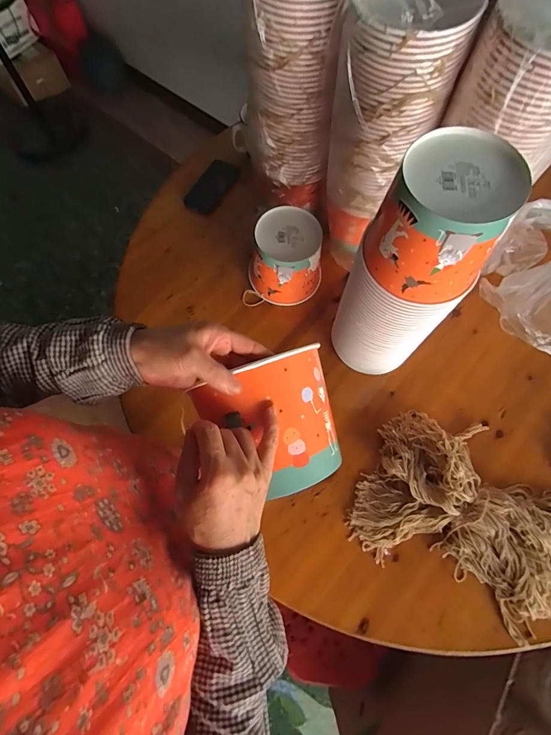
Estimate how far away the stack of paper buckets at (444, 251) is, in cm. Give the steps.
Endpoints: (493, 134), (348, 367)
Actual size: about 41.9 cm
Size in the image = sqrt((493 - 348)^2 + (367 - 134)^2) = 274 px
Focal length: about 360 px
Depth = focal length * actual size / size in the image = 360 * 41.9 / 274 = 55.1 cm
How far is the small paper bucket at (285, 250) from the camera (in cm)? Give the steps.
Endpoints: (285, 206), (285, 306)
Actual size: about 21.0 cm
Size in the image = 306 - 206 = 100 px
Depth = focal length * actual size / size in the image = 360 * 21.0 / 100 = 75.6 cm
